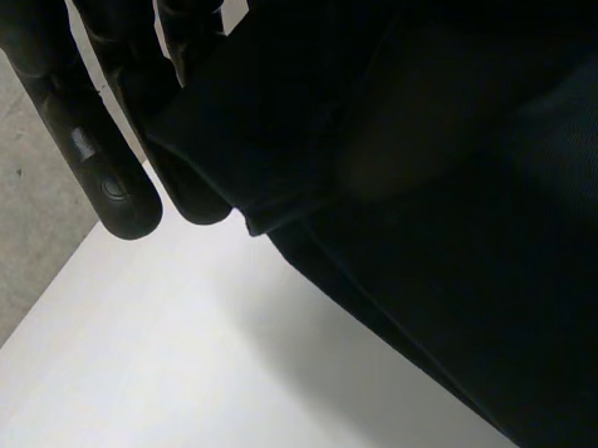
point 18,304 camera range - 53.4 cm.
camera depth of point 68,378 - 37.0 cm.
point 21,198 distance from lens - 51.3 cm.
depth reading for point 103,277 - 44.5 cm.
